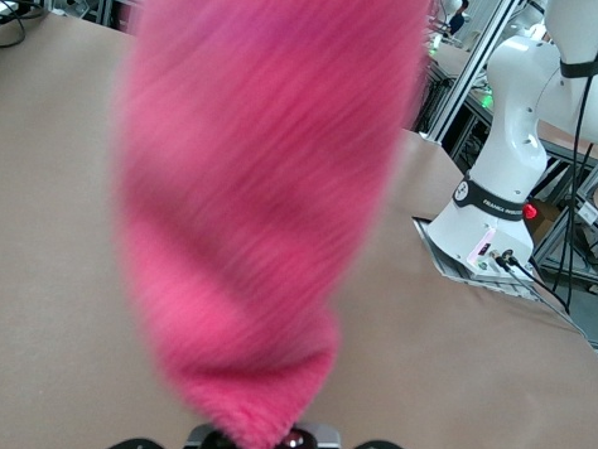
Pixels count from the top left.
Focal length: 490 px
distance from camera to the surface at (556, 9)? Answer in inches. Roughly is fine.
27
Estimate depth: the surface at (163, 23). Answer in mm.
106
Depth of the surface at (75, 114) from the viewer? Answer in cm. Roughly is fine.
89
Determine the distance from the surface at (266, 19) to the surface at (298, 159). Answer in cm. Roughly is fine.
3
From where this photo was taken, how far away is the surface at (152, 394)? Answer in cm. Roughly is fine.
48
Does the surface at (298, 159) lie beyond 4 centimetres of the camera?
Yes
